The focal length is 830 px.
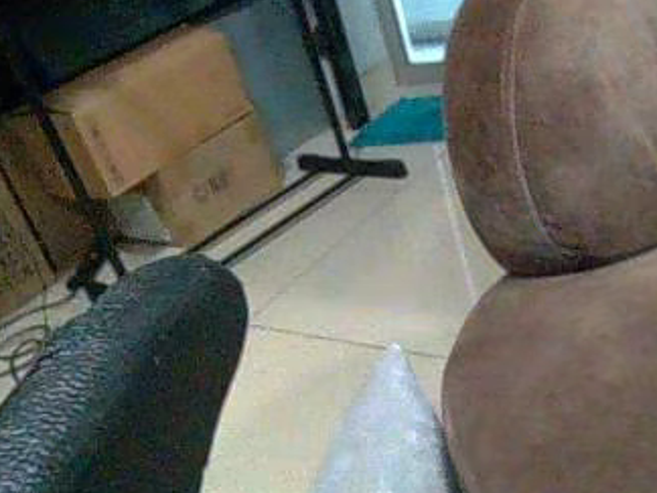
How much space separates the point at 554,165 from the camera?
64.6 centimetres

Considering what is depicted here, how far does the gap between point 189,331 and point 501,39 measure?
0.609 meters

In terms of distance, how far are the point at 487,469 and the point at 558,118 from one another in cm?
28.1

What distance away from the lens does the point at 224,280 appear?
0.099 meters

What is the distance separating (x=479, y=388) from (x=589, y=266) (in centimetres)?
16.1

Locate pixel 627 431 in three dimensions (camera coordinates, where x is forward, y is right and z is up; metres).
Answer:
(0.482, 0.181, -0.113)

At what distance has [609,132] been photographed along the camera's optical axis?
0.650 m

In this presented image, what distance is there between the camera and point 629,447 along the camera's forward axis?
472 millimetres

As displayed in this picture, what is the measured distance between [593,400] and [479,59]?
290mm

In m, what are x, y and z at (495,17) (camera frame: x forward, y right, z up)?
(0.658, 0.136, 0.186)

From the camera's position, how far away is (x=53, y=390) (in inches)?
2.79

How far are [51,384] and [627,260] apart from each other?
659 mm

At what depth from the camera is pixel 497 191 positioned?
667 millimetres

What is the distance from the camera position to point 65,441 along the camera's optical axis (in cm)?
6.6

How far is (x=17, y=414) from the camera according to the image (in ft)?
0.226

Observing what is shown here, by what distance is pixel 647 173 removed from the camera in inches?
26.25

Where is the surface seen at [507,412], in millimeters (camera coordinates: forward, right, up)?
(559, 124, -115)
